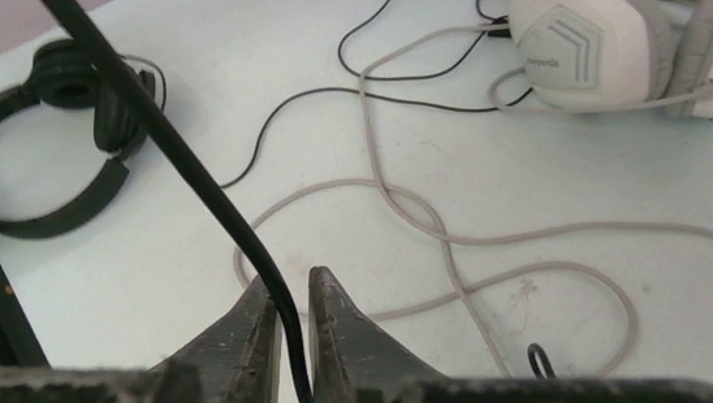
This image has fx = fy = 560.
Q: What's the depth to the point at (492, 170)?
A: About 424 millimeters.
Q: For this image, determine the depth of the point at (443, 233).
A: About 390 millimeters.
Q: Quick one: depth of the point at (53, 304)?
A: I'd estimate 359 millimeters.
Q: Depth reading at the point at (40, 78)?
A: I'd estimate 424 millimeters.
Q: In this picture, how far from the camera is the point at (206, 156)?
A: It's roughly 438 millimeters from the lens.
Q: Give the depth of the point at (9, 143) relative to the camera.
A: Somewhere near 448 millimeters.
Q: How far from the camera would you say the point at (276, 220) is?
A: It's roughly 400 millimeters from the lens.
